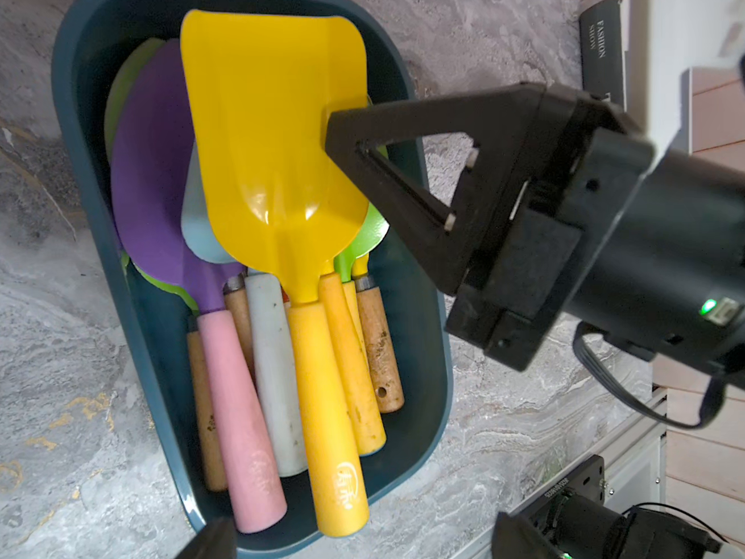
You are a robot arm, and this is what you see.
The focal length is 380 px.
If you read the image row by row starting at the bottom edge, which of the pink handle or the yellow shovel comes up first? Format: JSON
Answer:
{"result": "the pink handle"}
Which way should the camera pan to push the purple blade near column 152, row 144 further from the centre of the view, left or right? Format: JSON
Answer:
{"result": "right"}
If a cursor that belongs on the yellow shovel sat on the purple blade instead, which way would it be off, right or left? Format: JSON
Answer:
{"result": "left"}
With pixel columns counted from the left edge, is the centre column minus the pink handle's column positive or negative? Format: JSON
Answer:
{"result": "positive"}
